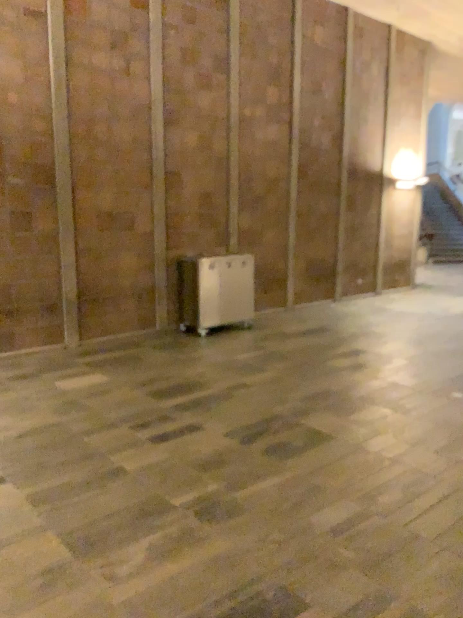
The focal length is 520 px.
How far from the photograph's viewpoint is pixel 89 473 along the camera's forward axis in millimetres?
3129

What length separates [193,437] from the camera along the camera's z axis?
3646 mm

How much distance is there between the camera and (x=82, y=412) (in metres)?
4.04

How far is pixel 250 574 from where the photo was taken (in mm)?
2262

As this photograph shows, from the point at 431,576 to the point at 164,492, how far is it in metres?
1.42

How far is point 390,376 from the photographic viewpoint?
16.1 feet

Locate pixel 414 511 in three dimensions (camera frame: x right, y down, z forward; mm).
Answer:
(970, 1088, 2764)

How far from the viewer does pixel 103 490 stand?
2939mm

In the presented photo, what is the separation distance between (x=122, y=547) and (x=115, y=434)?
50.8 inches

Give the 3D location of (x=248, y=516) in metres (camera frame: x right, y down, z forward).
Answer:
(0.08, 1.08, 2.69)

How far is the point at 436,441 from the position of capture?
3600 mm

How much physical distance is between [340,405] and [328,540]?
1.81 m

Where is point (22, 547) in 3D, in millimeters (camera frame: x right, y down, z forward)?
(-986, 1125, 2430)

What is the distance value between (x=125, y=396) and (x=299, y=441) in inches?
63.9

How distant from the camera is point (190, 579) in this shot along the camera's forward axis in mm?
2232

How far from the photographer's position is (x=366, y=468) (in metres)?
3.22
